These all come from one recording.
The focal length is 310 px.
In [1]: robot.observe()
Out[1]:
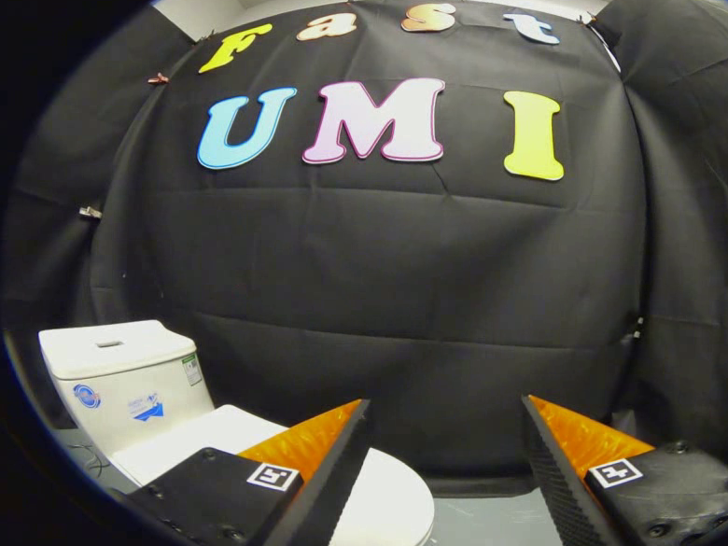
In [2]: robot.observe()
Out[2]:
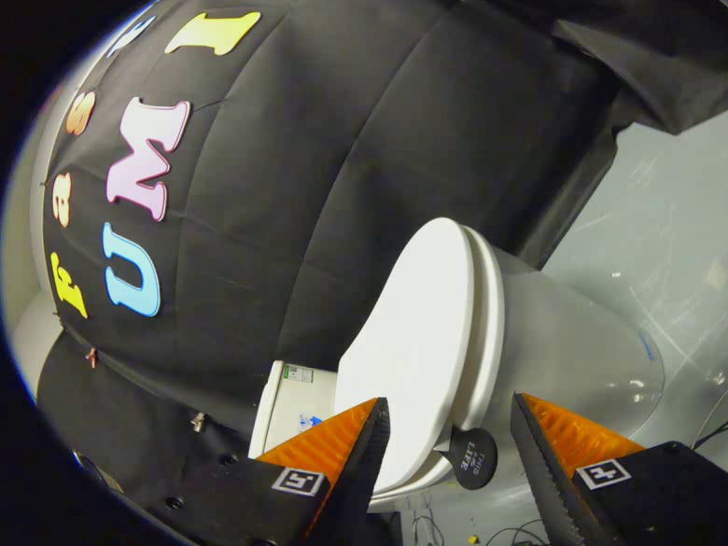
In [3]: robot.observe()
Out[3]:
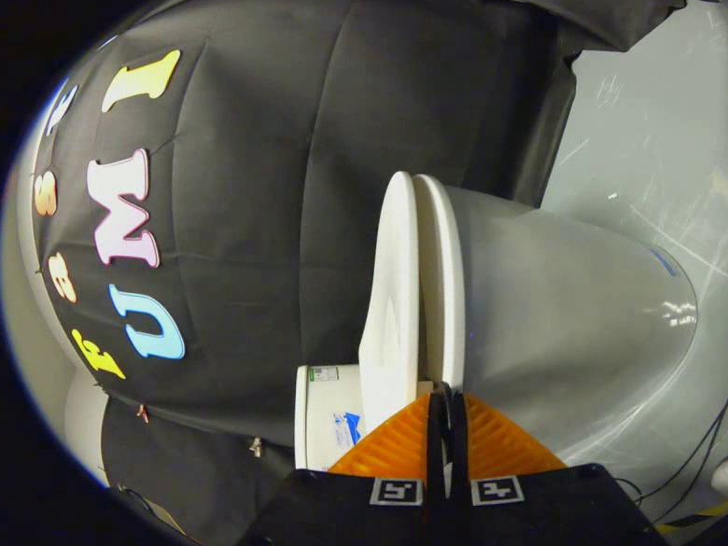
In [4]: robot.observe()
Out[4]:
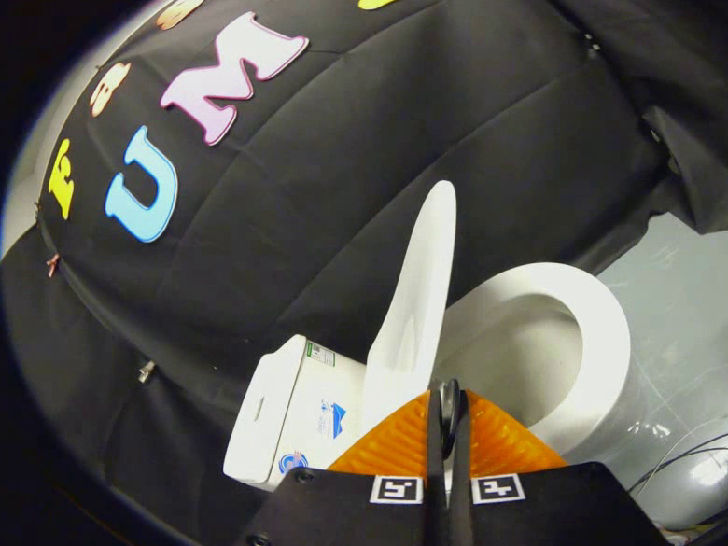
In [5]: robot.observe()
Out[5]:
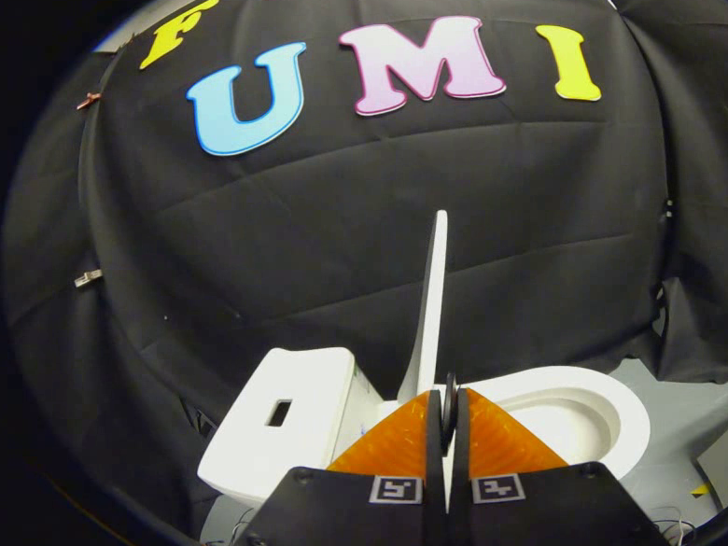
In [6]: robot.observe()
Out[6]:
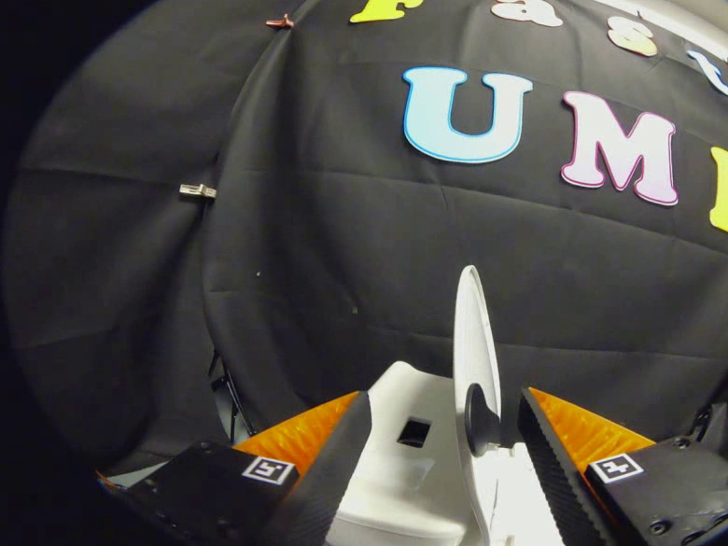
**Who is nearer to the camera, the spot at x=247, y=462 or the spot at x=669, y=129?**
The spot at x=247, y=462.

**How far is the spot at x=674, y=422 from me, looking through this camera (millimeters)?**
Roughly 502 mm.

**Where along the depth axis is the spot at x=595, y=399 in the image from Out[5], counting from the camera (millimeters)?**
Roughly 380 mm.

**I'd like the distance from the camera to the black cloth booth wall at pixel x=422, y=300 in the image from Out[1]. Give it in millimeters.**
Roughly 682 mm.

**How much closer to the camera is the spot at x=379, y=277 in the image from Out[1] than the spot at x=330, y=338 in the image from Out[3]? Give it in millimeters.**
188 mm.

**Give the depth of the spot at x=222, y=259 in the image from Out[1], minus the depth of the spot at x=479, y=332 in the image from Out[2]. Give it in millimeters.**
611 mm.

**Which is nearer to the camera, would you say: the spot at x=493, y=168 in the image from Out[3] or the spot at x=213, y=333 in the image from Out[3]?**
The spot at x=493, y=168 in the image from Out[3].

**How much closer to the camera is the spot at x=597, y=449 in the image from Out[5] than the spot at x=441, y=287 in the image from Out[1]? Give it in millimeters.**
351 mm.

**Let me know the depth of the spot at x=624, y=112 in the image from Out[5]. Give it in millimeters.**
Roughly 519 mm.

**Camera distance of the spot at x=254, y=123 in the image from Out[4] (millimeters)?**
Roughly 611 mm.

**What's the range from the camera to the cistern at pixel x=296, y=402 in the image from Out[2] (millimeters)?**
Roughly 530 mm.

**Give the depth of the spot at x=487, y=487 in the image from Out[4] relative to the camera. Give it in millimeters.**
Roughly 57 mm.

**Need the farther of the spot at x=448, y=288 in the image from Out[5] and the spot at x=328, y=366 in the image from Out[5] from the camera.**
The spot at x=448, y=288 in the image from Out[5].

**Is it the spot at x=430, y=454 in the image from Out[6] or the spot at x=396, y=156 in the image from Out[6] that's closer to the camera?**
The spot at x=430, y=454 in the image from Out[6].

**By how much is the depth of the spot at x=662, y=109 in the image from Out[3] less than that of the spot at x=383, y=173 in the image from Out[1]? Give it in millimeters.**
469 mm.

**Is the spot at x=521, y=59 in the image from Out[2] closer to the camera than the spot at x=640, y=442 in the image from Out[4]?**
No.

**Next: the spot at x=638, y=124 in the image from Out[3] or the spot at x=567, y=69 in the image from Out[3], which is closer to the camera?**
The spot at x=638, y=124 in the image from Out[3].

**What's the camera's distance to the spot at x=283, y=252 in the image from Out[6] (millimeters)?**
Roughly 794 mm.

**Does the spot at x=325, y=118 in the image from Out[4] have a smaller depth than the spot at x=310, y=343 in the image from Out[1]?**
Yes.

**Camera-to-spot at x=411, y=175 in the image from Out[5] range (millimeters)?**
Roughly 651 mm.

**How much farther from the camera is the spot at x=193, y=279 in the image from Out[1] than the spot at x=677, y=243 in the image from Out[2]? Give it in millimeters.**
482 mm.

